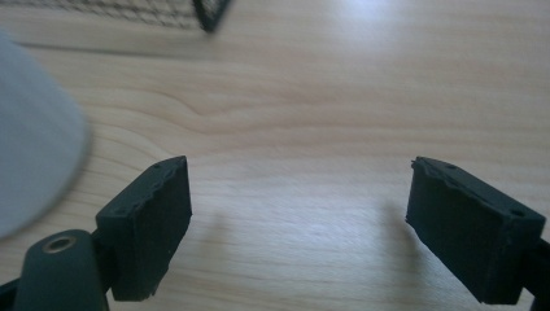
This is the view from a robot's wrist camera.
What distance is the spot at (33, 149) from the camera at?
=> About 10.7 centimeters
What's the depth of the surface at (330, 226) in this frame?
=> About 10.9 centimeters
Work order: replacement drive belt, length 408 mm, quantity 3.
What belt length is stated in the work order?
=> The stated belt length is 408 mm.
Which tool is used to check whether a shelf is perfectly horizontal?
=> A spirit level
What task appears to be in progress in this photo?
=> No clear task; the open gripper holds nothing
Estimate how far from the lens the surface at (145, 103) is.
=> About 14.8 centimeters
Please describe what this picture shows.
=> The picture shows two dark gripper fingers held apart over a light wood-grain surface, with part of a smooth grey rounded object at the left and a piece of black mesh at the top left.
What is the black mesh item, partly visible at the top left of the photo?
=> Possibly a wire mesh basket or tray
